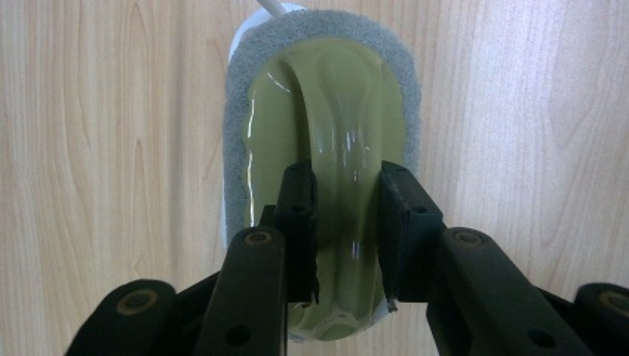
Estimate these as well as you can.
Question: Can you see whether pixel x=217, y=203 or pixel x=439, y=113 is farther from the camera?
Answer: pixel x=217, y=203

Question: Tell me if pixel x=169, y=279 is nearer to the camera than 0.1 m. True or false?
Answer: false

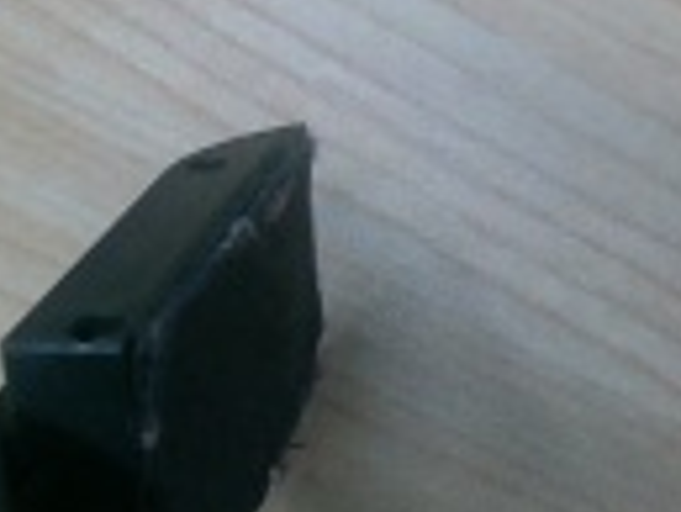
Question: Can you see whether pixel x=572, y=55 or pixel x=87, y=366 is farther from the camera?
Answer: pixel x=572, y=55

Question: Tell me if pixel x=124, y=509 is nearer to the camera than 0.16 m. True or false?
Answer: true

